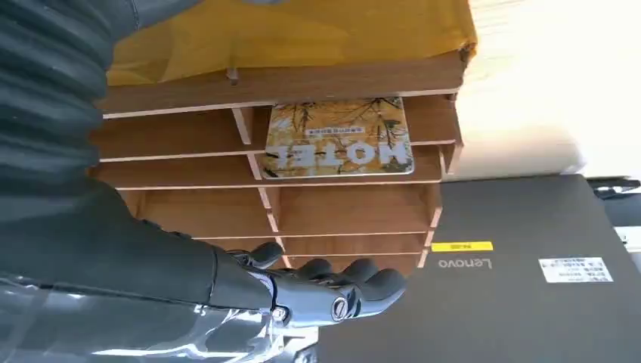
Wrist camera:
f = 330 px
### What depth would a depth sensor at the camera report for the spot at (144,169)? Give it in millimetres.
193

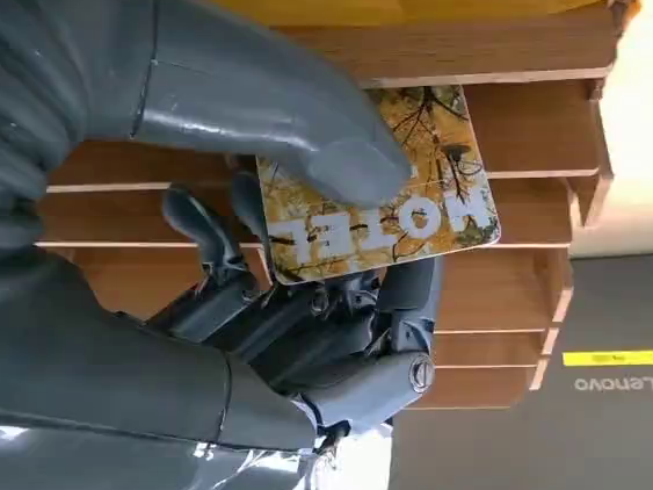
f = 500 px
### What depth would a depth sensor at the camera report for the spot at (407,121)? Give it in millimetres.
137

